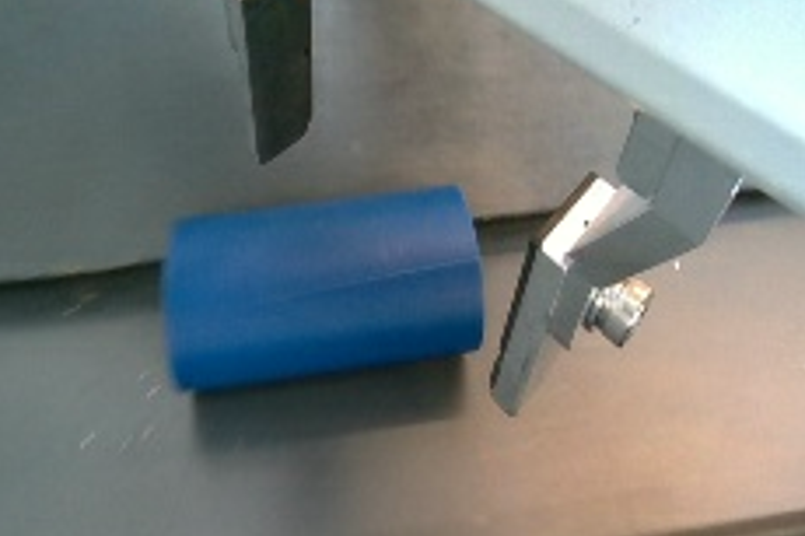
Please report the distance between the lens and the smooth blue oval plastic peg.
It's 17 cm away.
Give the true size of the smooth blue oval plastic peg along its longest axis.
Best guess, 10 cm.
